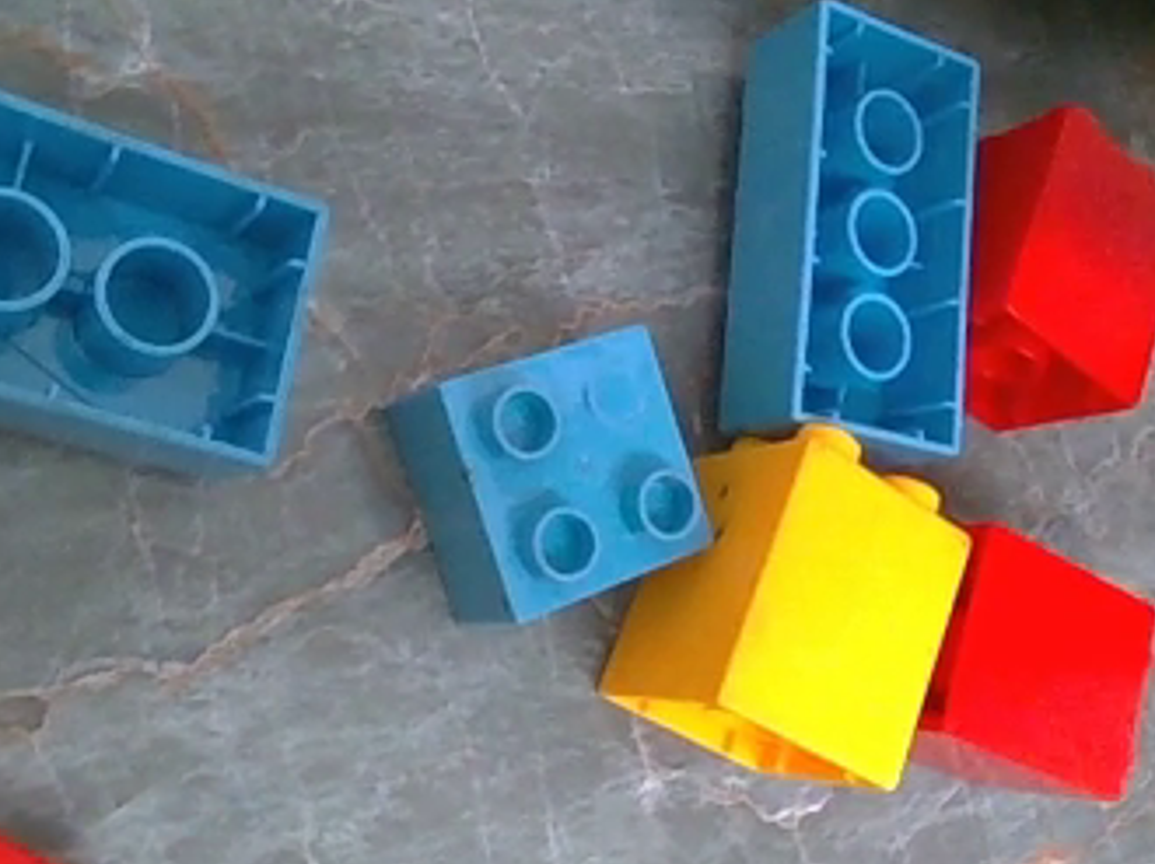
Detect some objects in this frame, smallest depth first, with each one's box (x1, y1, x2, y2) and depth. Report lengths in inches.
blue toy brick: [388, 325, 710, 623], 6.9 in
yellow toy brick: [598, 427, 970, 791], 7.1 in
blue toy brick: [721, 0, 980, 455], 8.1 in

